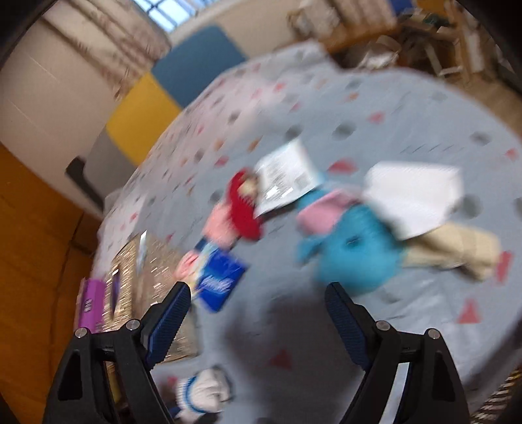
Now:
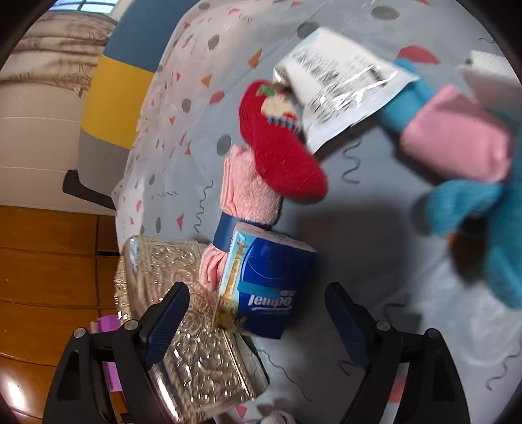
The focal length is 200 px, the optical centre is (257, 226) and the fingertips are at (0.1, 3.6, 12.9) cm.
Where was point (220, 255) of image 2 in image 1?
[194, 257]
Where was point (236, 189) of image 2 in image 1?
[215, 224]
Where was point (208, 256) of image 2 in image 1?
[187, 257]
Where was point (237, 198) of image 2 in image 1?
[214, 229]
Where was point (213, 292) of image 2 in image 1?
[185, 276]
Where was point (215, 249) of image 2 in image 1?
[194, 252]
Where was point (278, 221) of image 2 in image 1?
[233, 248]
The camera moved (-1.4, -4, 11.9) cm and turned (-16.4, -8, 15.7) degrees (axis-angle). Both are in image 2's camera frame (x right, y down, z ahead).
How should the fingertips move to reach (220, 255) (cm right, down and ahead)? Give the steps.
In image 1: (194, 257)
Lens distortion: small
Without the rotation = (194, 257) rotated by (16.4, 8, -15.7) degrees = (227, 211)
Shift in y = 211 − 255 = -44 px
Pixels from centre = 211 − 226 = -15 px
Depth = (focal length × move down − pixels from centre × move ahead) / shift = (200 × (-4) − (-15) × 11.9) / (-44) = (-800 − (-178.5)) / (-44) = -621.5 / (-44) = 14.1 cm
Right of the camera = (x − centre x) × depth / focal length = (220 − 257) × 14.1 / 200 = -2.6 cm
Down from the camera = (y − centre y) × depth / focal length = (255 − 226) × 14.1 / 200 = 2.0 cm
Offset = (right, down, depth) − fingertips = (-2.6, 2.0, 14.1) − (0.1, 3.6, 12.9) = (-2.7, -1.6, 1.2) cm
Between the fingers? no
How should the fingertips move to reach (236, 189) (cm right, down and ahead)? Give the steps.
In image 1: (215, 224)
Lens distortion: too large to triangulate
Depth by eye ≈ 14.1 cm
Right of the camera = (x − centre x) × depth / focal length = (236 − 257) × 14.1 / 200 = -1.5 cm
Down from the camera = (y − centre y) × depth / focal length = (189 − 226) × 14.1 / 200 = -2.6 cm
Offset = (right, down, depth) − fingertips = (-1.5, -2.6, 14.1) − (0.1, 3.6, 12.9) = (-1.6, -6.2, 1.2) cm
Between the fingers? no
